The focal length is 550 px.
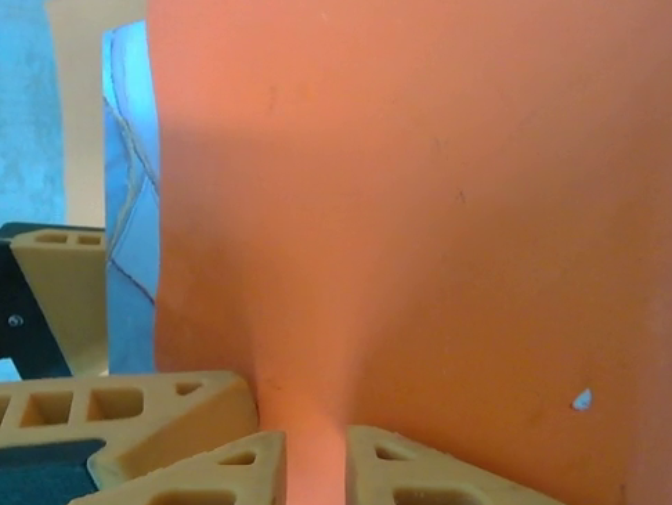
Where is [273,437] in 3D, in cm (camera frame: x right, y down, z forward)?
(-1.0, 3.0, 8.6)

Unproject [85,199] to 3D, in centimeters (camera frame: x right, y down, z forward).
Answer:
(-16.1, -3.4, 34.3)

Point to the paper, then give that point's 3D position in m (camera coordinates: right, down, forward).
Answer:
(134, 233), at (-0.056, -0.005, 0.150)

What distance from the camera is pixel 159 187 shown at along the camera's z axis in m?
0.137

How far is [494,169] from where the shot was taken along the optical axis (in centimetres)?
7.3

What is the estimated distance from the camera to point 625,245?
64 millimetres

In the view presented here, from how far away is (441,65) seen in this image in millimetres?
78

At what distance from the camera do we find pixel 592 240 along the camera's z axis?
66 millimetres

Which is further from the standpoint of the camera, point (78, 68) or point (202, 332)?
point (78, 68)

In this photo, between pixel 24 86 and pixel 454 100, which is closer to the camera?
pixel 454 100

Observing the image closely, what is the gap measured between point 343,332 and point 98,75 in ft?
0.936

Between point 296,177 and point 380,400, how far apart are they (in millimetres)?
43

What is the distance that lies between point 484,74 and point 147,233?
0.338 feet

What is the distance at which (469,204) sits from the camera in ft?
0.251

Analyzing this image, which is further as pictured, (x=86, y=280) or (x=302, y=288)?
(x=86, y=280)

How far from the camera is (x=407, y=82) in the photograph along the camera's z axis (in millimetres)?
82

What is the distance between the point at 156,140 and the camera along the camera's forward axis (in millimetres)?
137
